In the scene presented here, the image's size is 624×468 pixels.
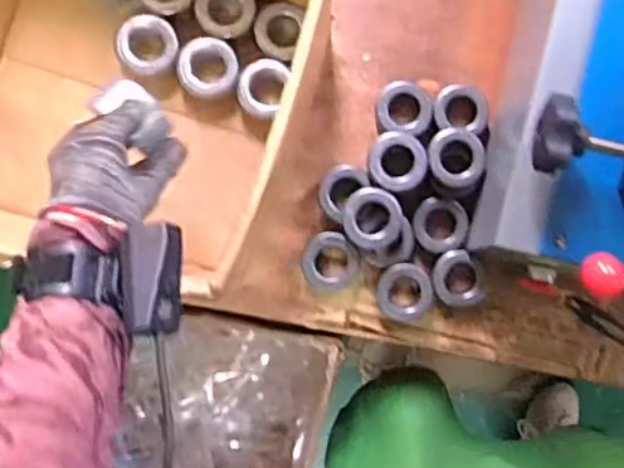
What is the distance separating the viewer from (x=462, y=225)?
751 mm

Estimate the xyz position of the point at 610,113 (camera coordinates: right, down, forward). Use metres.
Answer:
(0.262, -0.106, 0.582)

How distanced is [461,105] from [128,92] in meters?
0.35

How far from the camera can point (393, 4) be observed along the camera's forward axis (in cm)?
78.4

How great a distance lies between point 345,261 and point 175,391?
371 millimetres

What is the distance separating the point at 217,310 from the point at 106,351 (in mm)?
336

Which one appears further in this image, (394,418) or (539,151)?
(394,418)

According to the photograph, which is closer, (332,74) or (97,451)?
(97,451)

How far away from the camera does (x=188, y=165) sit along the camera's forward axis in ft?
2.58

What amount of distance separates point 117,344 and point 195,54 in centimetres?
37.3

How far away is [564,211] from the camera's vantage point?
0.59 meters

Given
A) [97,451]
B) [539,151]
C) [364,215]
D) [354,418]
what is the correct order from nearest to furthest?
1. [97,451]
2. [539,151]
3. [364,215]
4. [354,418]

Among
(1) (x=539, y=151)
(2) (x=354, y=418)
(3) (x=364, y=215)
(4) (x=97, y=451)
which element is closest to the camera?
(4) (x=97, y=451)

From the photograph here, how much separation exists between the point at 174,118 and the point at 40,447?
1.425ft

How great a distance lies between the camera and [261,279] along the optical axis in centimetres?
79.2

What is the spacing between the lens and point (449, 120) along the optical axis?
75.6 cm

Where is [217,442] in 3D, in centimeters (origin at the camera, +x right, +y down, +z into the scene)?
(-12.1, 28.0, 101.3)

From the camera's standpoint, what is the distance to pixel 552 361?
778 millimetres

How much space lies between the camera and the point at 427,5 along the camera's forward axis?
2.549 feet

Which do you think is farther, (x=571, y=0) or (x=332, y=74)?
(x=332, y=74)

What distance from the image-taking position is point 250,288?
31.29 inches

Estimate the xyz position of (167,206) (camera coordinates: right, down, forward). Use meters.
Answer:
(-0.147, -0.030, 0.790)

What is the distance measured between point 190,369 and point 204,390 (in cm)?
3.4
